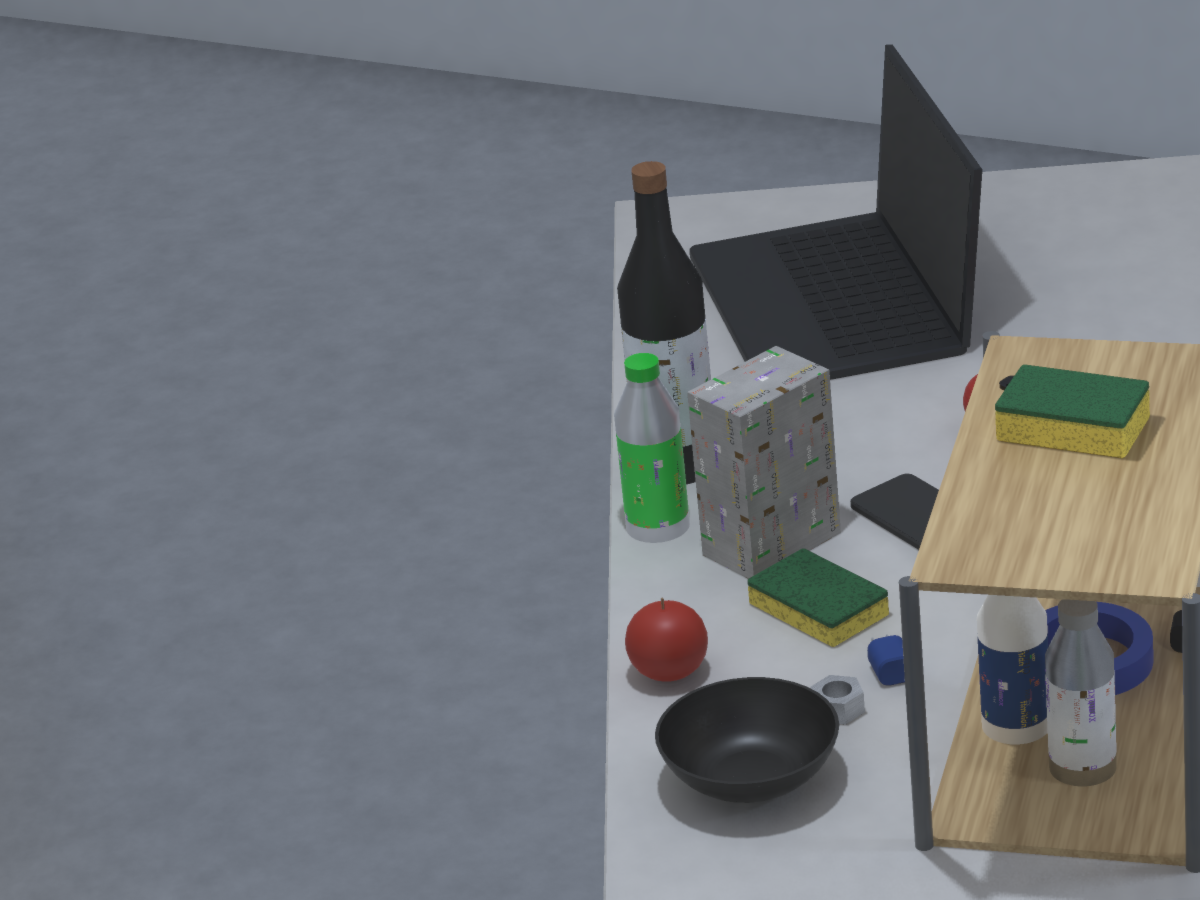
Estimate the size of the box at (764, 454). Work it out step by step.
Real span ≈ 17.9 cm
Edge pixels: (755, 356), (775, 562)
Span in the image = √((775 − 755)² + (562 − 356)²) = 207 px
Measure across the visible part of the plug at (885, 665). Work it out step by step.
Real span ≈ 4.0 cm
Edge pixels: (884, 637), (887, 685)
Span in the image = √((887 − 884)² + (685 − 637)²) = 48 px
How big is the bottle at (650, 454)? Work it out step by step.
Real span ≈ 17.5 cm
Edge pixels: (640, 353), (659, 542)
Span in the image = √((659 − 640)² + (542 − 353)²) = 190 px
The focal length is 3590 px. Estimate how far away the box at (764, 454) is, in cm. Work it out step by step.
Depth = focal length × real span ÷ span in the image = 3590 × 17.9 ÷ 207 = 310.4 cm
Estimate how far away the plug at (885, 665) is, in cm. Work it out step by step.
Depth = focal length × real span ÷ span in the image = 3590 × 4.0 ÷ 48 = 299.2 cm
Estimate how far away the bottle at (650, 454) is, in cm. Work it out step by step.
Depth = focal length × real span ÷ span in the image = 3590 × 17.5 ÷ 190 = 330.7 cm
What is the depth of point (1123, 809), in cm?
275.6
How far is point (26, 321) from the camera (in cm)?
571.6
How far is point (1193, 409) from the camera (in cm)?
280.5
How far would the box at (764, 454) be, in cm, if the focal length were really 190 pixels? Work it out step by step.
Depth = focal length × real span ÷ span in the image = 190 × 17.9 ÷ 207 = 16.4 cm
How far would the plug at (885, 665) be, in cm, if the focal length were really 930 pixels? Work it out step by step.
Depth = focal length × real span ÷ span in the image = 930 × 4.0 ÷ 48 = 77.5 cm
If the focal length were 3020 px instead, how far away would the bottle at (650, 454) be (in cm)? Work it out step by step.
Depth = focal length × real span ÷ span in the image = 3020 × 17.5 ÷ 190 = 278.2 cm
